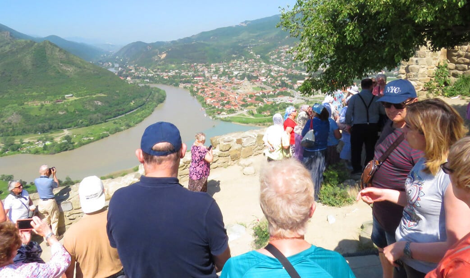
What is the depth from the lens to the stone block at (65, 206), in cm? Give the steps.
Edges: (59, 206), (72, 206)
Real size across the view ≈ 24.7 cm
Apparent size = 72 - 59 = 13 px
Focal length ≈ 280 px
Depth = focal length · real size / apparent size = 280 · 24.7 / 13 = 532.0 cm
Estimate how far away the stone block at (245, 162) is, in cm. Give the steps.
Edges: (238, 164), (252, 161)
Real size across the view ≈ 37.1 cm
Apparent size = √((252 - 238)² + (164 - 161)²) = 14 px
Depth = focal length · real size / apparent size = 280 · 37.1 / 14 = 742.0 cm
